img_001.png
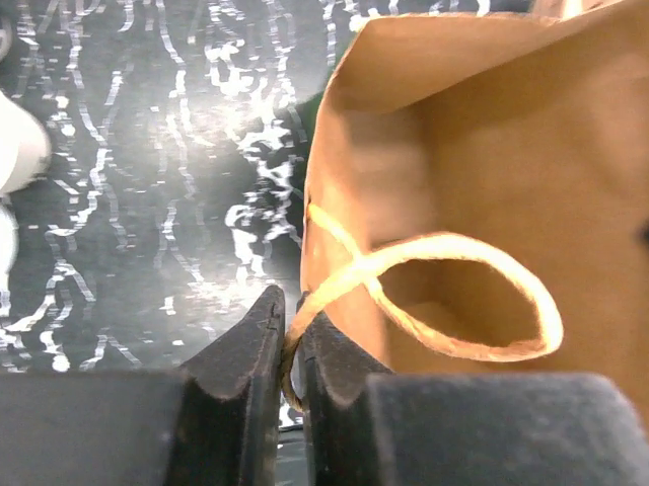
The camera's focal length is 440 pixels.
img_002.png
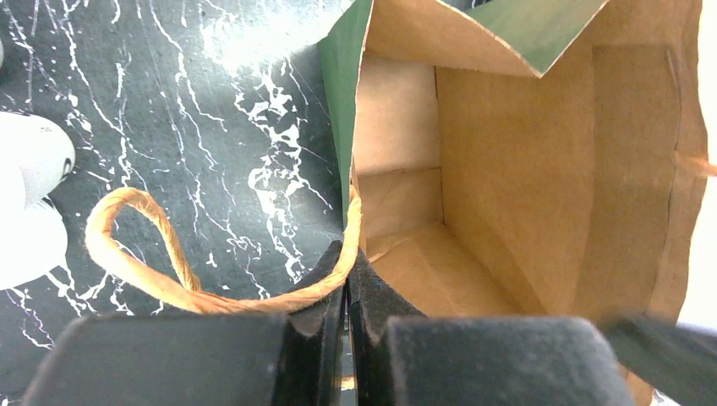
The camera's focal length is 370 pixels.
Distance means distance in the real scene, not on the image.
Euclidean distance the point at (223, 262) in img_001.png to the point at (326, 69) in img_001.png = 0.192 meters
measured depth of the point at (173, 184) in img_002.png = 0.344 meters
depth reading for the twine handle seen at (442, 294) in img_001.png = 0.375 meters
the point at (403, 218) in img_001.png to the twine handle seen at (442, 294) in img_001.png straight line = 0.072 meters
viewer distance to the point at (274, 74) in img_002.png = 0.336 meters
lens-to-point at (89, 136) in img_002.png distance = 0.313 meters
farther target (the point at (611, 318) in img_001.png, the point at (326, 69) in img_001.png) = the point at (326, 69) in img_001.png
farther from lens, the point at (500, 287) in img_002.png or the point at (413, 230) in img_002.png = the point at (413, 230) in img_002.png
